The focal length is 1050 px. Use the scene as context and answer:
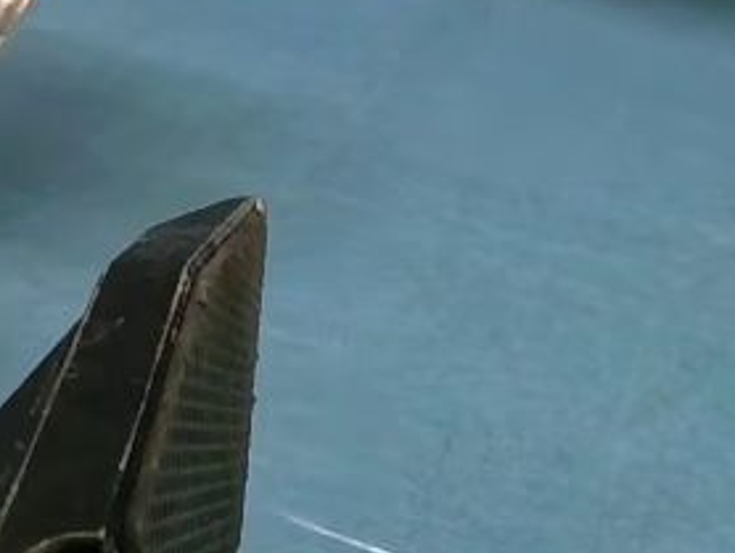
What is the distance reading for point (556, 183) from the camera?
267mm

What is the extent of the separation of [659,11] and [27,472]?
0.306 metres

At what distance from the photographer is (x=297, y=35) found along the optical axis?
312 millimetres

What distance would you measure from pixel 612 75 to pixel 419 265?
104 mm

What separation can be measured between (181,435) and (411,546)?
0.417 ft

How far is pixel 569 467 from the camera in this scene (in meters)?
0.206

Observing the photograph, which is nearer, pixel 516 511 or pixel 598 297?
pixel 516 511

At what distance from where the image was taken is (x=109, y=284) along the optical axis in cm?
8.2

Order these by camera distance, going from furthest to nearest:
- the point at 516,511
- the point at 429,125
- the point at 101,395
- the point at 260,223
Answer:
1. the point at 429,125
2. the point at 516,511
3. the point at 260,223
4. the point at 101,395

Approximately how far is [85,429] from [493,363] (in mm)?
161

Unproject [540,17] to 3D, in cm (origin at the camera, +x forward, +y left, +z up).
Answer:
(32.7, -5.5, 8.3)

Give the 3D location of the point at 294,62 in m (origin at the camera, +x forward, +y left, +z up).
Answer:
(0.301, 0.021, 0.062)

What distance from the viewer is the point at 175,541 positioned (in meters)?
0.072

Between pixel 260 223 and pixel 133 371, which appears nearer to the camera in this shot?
pixel 133 371

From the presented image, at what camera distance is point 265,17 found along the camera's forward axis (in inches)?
12.54

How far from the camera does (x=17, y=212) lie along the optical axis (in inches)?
9.78

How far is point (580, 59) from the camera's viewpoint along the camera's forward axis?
12.23 inches

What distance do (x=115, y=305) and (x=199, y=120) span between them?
0.205 meters

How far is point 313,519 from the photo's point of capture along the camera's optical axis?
0.196 metres

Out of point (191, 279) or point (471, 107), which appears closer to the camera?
point (191, 279)

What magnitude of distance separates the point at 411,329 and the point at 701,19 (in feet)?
0.560

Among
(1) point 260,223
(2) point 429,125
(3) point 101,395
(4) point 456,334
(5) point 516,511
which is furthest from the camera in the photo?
(2) point 429,125

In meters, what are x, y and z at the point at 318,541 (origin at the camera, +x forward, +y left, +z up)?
(0.193, 0.009, -0.046)
